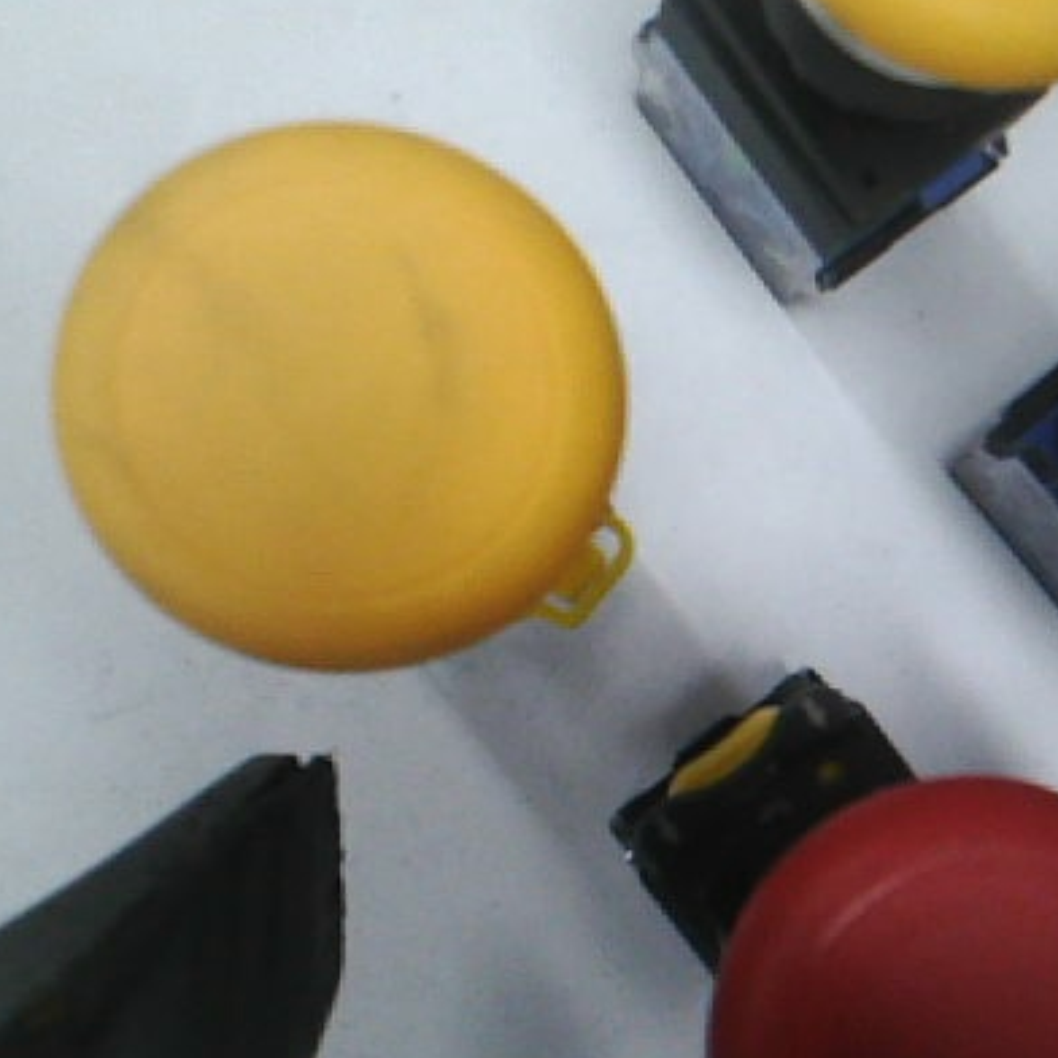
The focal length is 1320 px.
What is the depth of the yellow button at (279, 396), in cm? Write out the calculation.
Real size ≈ 3.7 cm
Opposite edges: (58, 396), (624, 396)
Size in the image = 624 - 58 = 566 px
Distance = focal length · real size / size in the image = 1320 · 3.7 / 566 = 8.6 cm
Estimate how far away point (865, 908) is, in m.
0.093
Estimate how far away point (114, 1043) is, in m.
0.078
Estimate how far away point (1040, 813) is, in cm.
9.5
